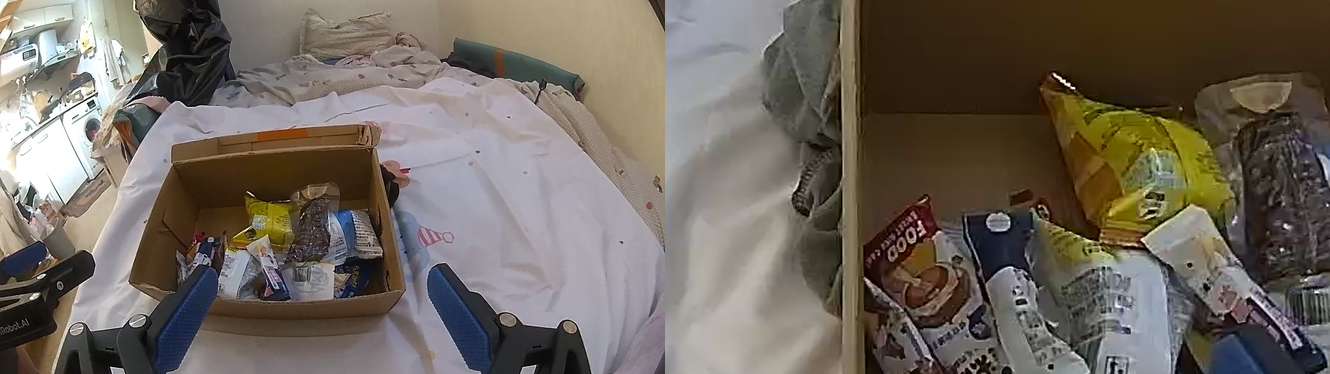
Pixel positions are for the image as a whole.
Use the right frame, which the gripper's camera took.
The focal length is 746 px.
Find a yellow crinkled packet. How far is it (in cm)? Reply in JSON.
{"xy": [1134, 162], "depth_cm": 30.8}
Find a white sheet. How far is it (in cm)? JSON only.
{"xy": [668, 186], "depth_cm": 37.6}
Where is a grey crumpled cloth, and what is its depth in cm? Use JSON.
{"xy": [807, 89], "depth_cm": 39.5}
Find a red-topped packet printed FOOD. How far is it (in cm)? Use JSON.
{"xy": [916, 282], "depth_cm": 29.7}
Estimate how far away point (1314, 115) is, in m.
0.319
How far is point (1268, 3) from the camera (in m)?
0.322
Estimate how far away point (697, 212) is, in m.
0.369
